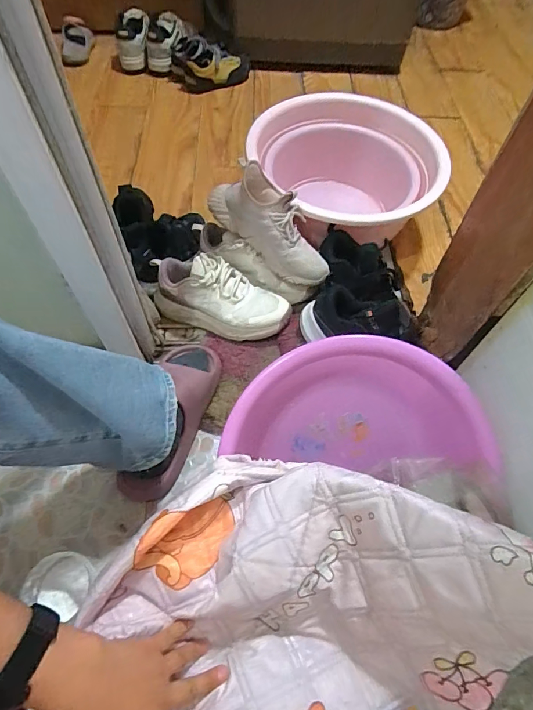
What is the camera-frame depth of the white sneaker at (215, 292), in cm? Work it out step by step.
Edge pixels: (158, 272), (289, 318)
Physical size across the line of sight: about 24.7 cm
Apparent size = sqrt((289 - 158)^2 + (318 - 272)^2) = 139 px
Focal length: about 420 px
Depth = focal length * physical size / apparent size = 420 * 24.7 / 139 = 74.6 cm
